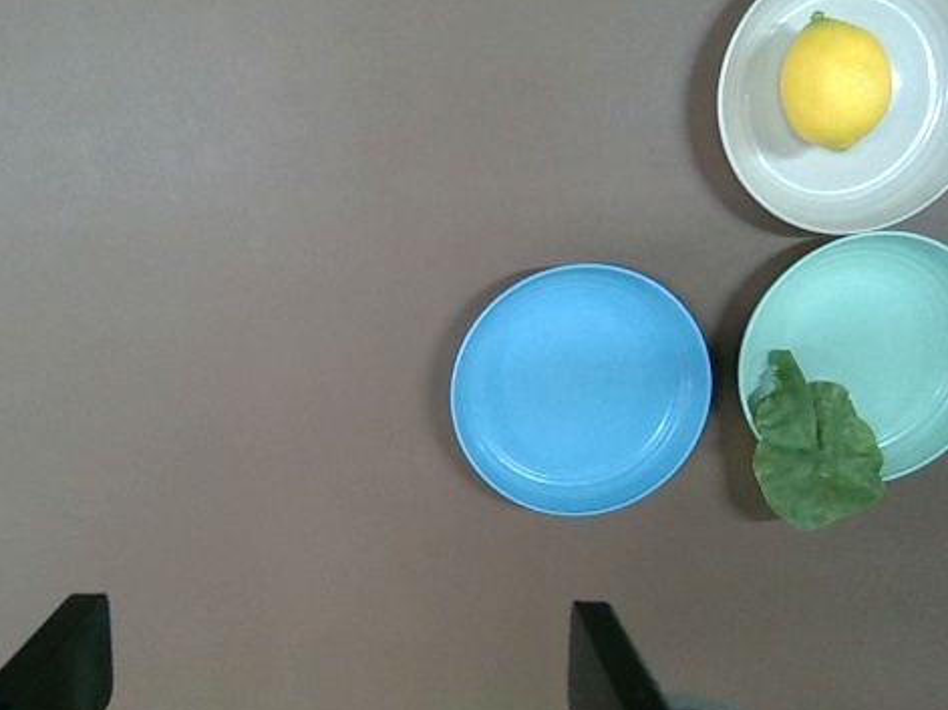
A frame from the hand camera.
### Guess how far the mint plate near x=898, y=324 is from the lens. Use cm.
About 59.5 centimetres from the camera.

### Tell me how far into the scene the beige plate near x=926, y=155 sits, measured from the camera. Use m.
Close to 0.562 metres.

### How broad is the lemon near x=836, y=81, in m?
0.072 metres, roughly.

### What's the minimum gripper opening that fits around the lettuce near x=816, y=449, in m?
About 0.090 metres.

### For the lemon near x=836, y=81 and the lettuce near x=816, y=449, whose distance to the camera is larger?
Looks like the lettuce.

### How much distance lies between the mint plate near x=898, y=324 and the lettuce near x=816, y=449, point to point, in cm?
I get 11.6 centimetres.

